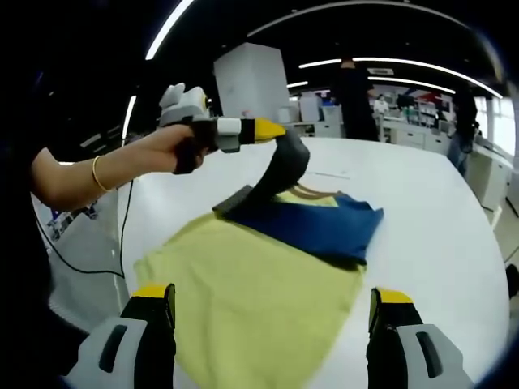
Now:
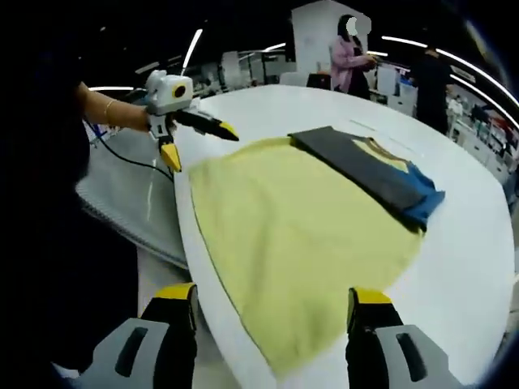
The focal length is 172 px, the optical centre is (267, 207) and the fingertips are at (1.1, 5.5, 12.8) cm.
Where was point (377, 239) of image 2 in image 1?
[313, 294]
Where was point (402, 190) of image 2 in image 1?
[333, 231]
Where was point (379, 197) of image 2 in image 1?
[309, 248]
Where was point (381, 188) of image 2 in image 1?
[310, 237]
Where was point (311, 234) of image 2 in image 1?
[247, 311]
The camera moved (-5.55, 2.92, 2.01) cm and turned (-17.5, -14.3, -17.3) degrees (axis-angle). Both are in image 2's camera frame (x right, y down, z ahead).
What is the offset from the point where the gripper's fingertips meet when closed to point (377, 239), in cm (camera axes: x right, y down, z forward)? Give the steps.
Same point in image 1: (313, 294)
Lens distortion: too large to triangulate
Depth by eye ≈ 17.8 cm
Right of the camera ≈ 13.5 cm
Down from the camera ≈ 3.9 cm
Offset = (right, down, depth) - fingertips = (13.5, 3.9, 17.8) - (1.1, 5.5, 12.8) = (12.4, -1.6, 5.0) cm
Between the fingers? no
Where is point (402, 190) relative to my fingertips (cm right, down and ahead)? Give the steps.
Same point in image 1: (333, 231)
Lens distortion: too large to triangulate
Depth by eye ≈ 21.8 cm
Right of the camera ≈ 22.2 cm
Down from the camera ≈ -2.7 cm
Offset = (right, down, depth) - fingertips = (22.2, -2.7, 21.8) - (1.1, 5.5, 12.8) = (21.1, -8.2, 9.0) cm
Between the fingers? no
